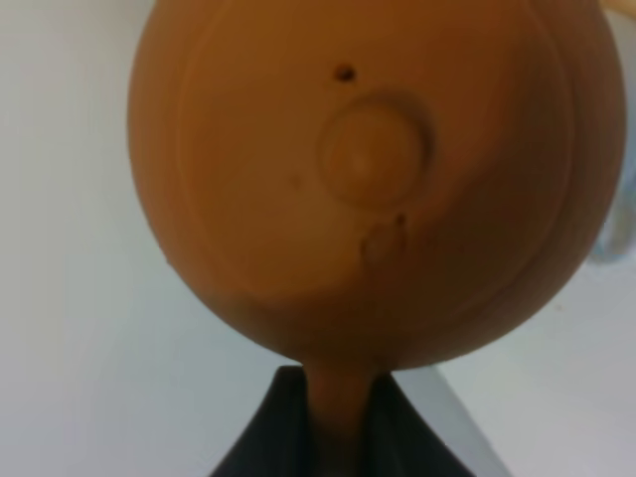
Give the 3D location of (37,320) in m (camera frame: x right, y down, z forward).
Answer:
(-0.175, 0.048, 0.372)

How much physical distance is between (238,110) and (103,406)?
1.135 feet

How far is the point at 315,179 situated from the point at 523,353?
9.50 inches

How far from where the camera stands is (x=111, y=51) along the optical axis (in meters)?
0.41

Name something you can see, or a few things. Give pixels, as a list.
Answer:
- brown teapot [367,170]

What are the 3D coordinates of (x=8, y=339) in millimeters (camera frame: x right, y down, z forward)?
(-190, 58, 366)

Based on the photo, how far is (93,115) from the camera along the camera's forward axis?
1.325 ft

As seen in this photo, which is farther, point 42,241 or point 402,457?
point 42,241

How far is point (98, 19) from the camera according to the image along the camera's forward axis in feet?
1.35

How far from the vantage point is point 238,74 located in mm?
90

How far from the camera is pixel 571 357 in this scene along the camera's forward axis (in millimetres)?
276

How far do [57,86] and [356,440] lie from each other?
37.4 cm

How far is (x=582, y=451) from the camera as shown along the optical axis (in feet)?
1.00

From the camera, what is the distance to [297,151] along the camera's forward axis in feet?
0.30

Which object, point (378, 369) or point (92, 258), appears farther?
point (92, 258)

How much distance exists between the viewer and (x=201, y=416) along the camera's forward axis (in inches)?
15.72

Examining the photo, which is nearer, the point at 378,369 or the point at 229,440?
the point at 378,369

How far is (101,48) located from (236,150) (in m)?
0.37
